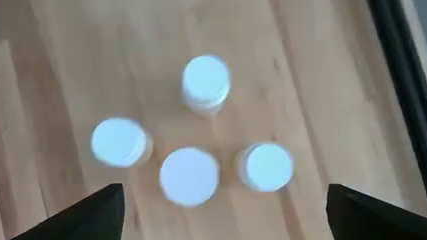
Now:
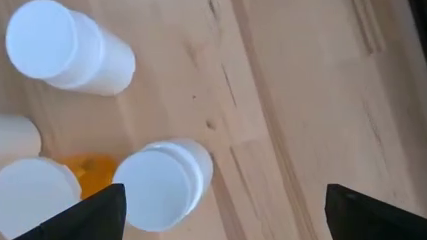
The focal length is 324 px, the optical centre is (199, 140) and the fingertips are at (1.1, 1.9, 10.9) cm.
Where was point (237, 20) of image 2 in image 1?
[290, 72]
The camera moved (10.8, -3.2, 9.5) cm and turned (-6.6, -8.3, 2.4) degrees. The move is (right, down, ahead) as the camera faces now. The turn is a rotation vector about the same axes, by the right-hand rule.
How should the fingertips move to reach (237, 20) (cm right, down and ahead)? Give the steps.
Match in image 1: (290, 72)
Lens distortion: small
Without the rotation = (290, 72) rotated by (6.6, 8.3, -2.4) degrees = (343, 22)
Disparity in x = 343 - 237 = 106 px
Pixels from centre = 343 - 199 = 144 px
Depth = (focal length * move right - pixels from centre * move ahead) / disparity = (324 * 10.8 - 144 * 9.5) / 106 = (3499.2 - 1368) / 106 = 2131.2 / 106 = 20.1 cm
Right of the camera = (x - centre x) * depth / focal length = (237 - 199) * 20.1 / 324 = 2.4 cm
Down from the camera = (y - centre y) * depth / focal length = (20 - 140) * 20.1 / 324 = -7.4 cm
From the fingertips = (right, down, depth) - fingertips = (2.4, -7.4, 20.1) - (1.1, 1.9, 10.9) = (1.3, -9.3, 9.2) cm
If I closed now, would that point be between the fingertips? no
